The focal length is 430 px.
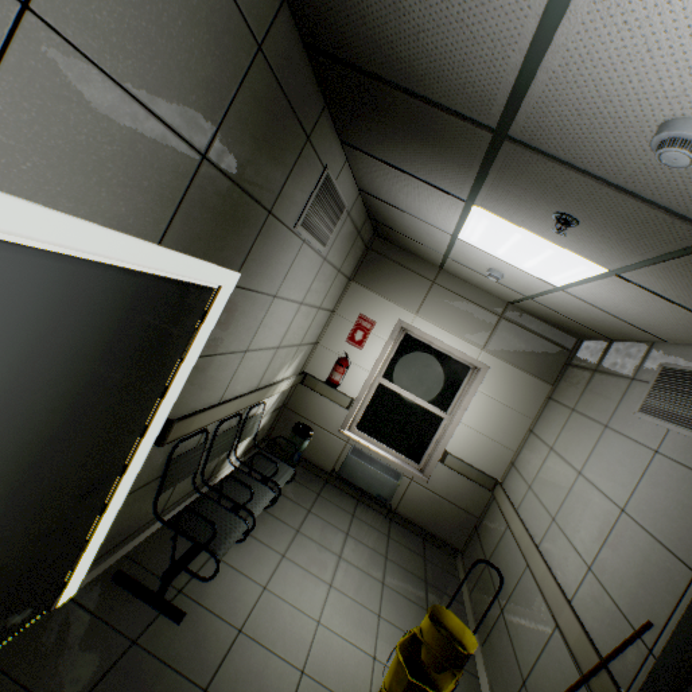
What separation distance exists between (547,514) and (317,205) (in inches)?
139

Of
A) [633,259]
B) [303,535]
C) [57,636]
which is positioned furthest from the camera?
[303,535]

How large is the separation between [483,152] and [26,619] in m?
3.34

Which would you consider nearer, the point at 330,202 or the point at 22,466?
the point at 22,466

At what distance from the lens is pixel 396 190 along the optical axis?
3.31m

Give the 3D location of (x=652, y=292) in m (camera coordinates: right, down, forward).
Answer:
(1.94, -0.34, 2.64)

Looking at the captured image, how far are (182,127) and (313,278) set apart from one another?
258 centimetres

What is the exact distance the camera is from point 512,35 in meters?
1.22

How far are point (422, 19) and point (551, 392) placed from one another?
5.09 metres

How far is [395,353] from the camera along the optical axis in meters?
6.04

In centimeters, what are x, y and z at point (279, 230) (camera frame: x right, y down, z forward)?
(-43, -76, 279)

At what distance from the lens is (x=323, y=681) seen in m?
3.06

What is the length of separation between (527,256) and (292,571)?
131 inches

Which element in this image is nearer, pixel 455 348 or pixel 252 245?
pixel 252 245

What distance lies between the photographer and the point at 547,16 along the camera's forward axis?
111 centimetres

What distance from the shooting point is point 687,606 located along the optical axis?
2251 mm

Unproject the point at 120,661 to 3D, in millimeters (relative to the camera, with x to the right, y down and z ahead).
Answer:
(-1242, 1736, 2531)

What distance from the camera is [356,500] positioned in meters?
5.97

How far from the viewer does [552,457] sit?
15.1 feet

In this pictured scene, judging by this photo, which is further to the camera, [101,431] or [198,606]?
[198,606]

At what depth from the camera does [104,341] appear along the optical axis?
5.74 feet

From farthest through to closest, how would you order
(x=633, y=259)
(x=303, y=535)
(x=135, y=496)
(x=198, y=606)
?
(x=303, y=535) → (x=198, y=606) → (x=135, y=496) → (x=633, y=259)

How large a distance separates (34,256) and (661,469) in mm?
3657
